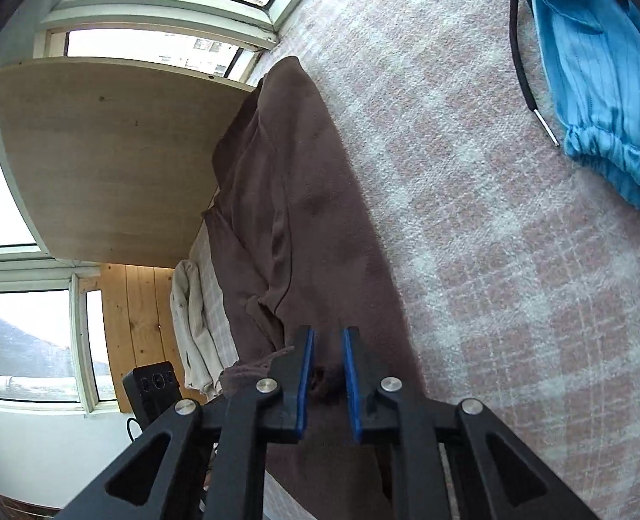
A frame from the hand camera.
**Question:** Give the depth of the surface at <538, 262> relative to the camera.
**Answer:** Approximately 0.087 meters.

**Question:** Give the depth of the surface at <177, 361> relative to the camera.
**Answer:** Approximately 0.600 meters.

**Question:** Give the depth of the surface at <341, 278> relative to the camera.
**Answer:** Approximately 0.155 meters.

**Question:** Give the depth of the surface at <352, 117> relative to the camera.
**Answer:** Approximately 0.167 meters.

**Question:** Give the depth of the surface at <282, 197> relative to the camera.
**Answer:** Approximately 0.196 meters.

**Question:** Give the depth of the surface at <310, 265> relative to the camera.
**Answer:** Approximately 0.175 meters.

